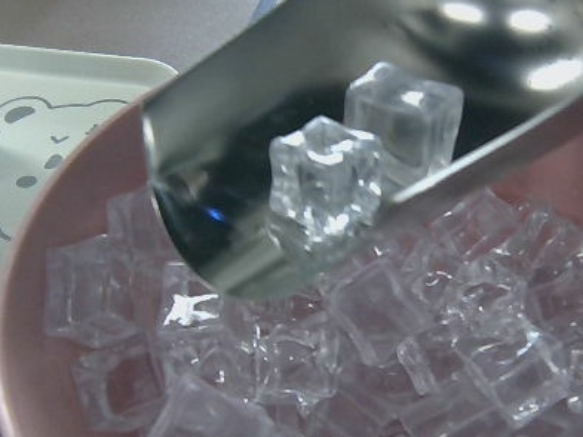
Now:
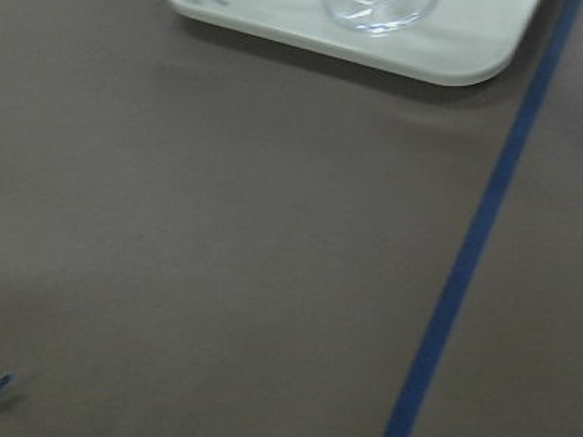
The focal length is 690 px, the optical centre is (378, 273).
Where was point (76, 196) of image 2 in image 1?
out of view
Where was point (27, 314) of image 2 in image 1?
out of view
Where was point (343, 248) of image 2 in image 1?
out of view
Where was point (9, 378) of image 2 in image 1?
out of view
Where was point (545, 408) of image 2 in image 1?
out of view
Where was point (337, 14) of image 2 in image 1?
out of view
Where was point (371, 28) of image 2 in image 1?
out of view
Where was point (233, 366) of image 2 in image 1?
out of view
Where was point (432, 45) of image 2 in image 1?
out of view
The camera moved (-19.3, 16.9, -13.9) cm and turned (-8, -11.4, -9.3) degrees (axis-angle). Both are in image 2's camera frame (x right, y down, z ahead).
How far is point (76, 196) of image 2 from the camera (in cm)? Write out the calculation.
Match in image 1: out of view, so can't triangulate
Estimated depth ≈ 35.1 cm
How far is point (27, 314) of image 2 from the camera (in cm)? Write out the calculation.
Match in image 1: out of view, so can't triangulate
Estimated depth ≈ 31.5 cm
